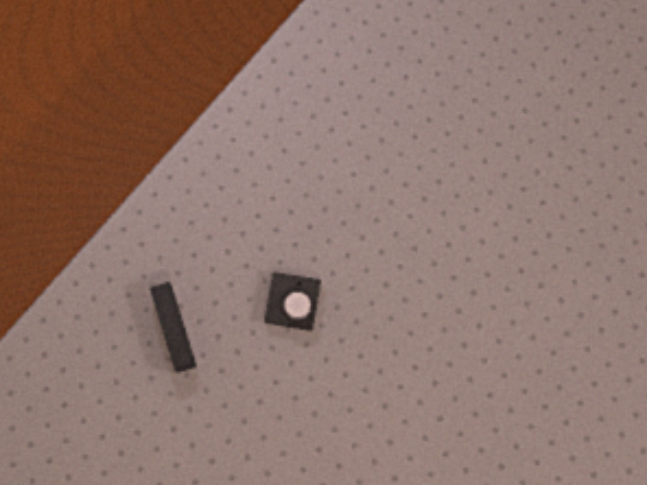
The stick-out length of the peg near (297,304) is 0.015 metres.
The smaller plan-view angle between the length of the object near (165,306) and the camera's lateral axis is 71°.
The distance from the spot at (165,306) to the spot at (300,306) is 0.155 metres.
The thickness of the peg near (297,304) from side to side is 0.029 metres.
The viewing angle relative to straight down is 17°.
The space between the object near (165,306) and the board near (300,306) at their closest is 0.090 metres.
